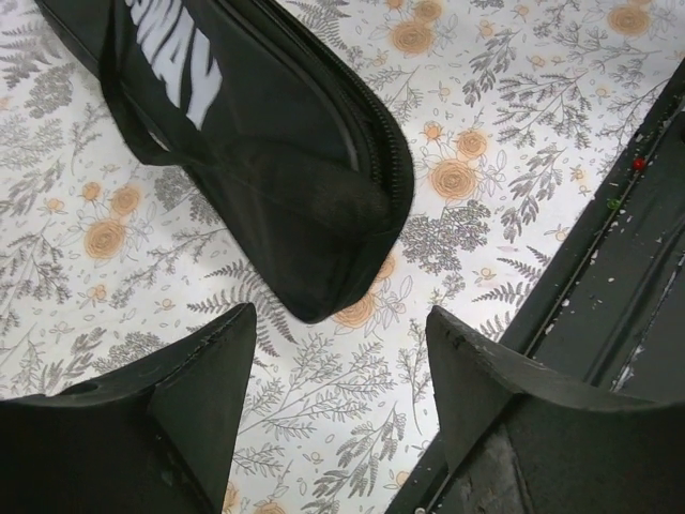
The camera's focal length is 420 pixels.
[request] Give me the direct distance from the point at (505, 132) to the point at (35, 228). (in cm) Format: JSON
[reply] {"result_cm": 45.5}
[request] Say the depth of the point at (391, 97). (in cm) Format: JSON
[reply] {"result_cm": 41.1}
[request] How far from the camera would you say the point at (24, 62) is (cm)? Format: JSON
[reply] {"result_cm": 46.3}
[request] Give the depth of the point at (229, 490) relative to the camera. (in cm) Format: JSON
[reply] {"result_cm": 31.0}
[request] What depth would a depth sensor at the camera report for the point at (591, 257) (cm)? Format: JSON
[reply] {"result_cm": 34.6}
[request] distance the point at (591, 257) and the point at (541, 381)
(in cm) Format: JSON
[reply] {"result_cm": 31.2}
